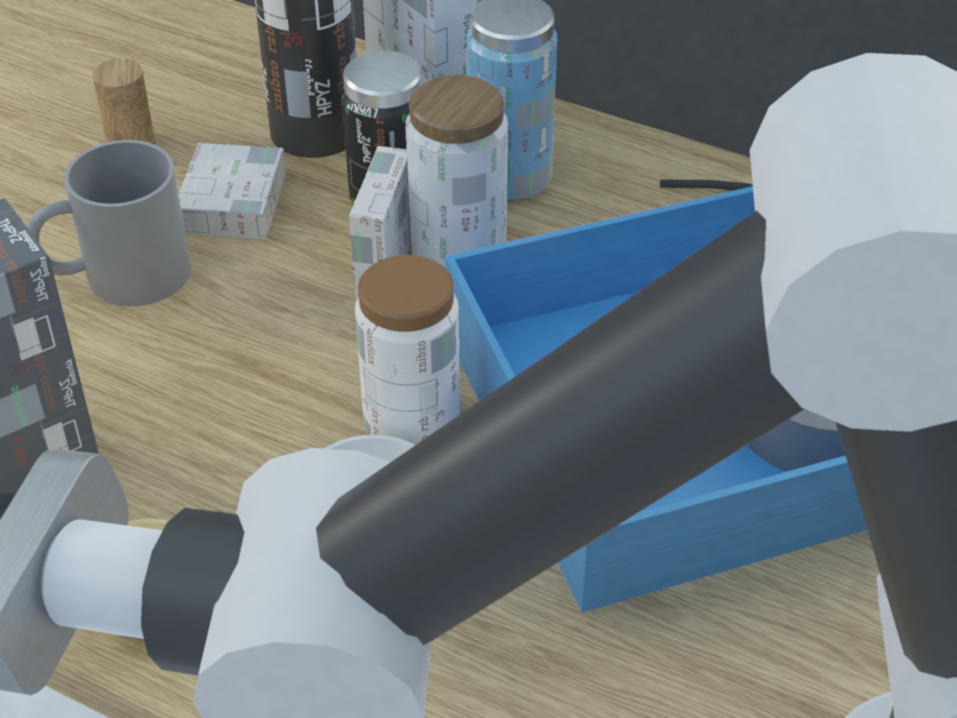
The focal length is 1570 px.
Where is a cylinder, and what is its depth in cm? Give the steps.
Pixel: (123, 101)
Edges: (99, 108), (147, 99)
Size in pixels = √((147 - 99)² + (108 - 99)²) = 49 px
Real size ≈ 3.9 cm
Distance = focal length × real size / size in pixels = 1570 × 3.9 / 49 = 125.0 cm
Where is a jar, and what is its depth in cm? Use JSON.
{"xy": [523, 80], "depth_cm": 115.8}
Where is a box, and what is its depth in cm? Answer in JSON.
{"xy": [380, 212], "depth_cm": 110.3}
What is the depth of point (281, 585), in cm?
63.8
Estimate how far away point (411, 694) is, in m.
0.636
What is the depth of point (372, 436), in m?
1.026
